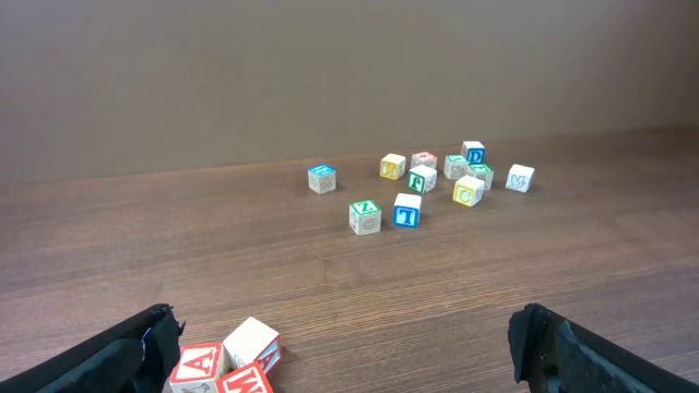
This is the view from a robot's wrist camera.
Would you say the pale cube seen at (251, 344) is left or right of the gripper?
I'm going with left.
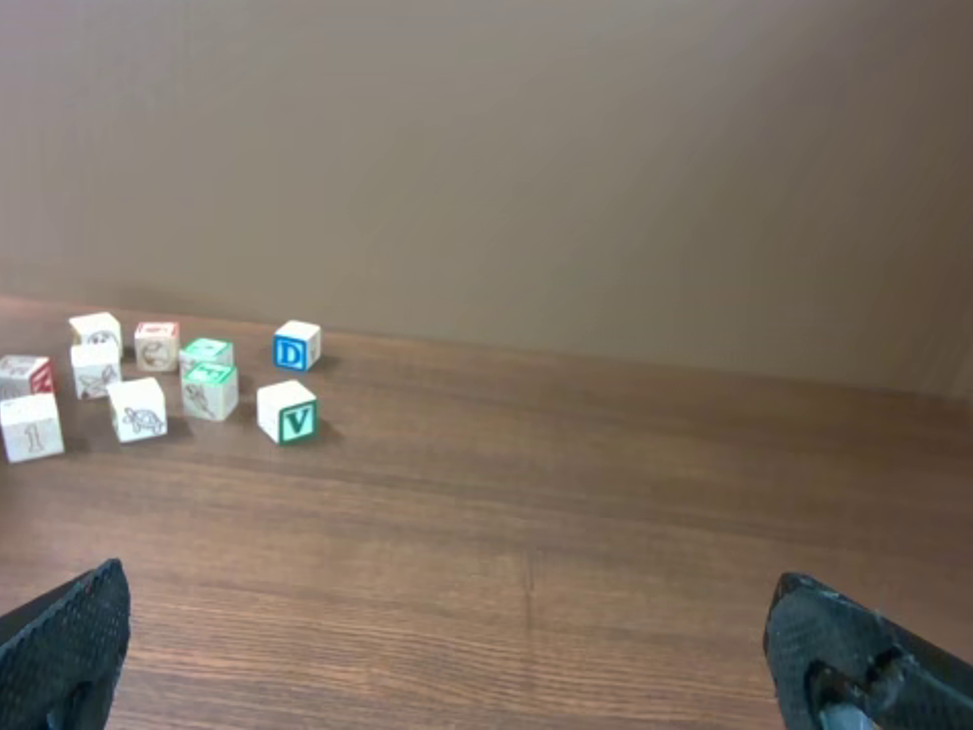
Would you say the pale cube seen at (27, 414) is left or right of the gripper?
I'm going with left.
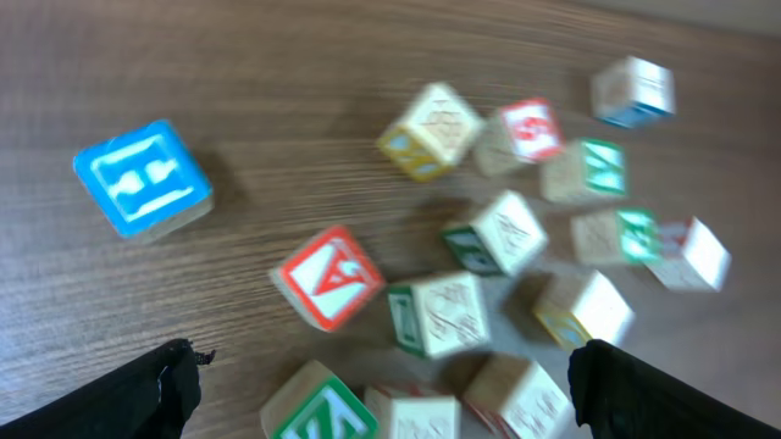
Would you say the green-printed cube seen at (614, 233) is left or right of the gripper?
I'm going with right.
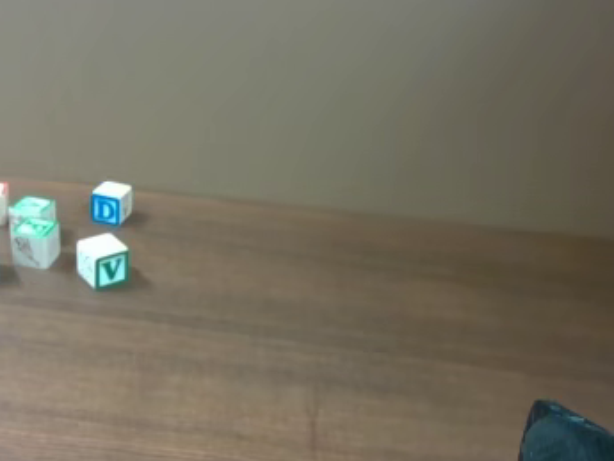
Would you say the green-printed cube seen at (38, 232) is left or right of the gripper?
I'm going with left.
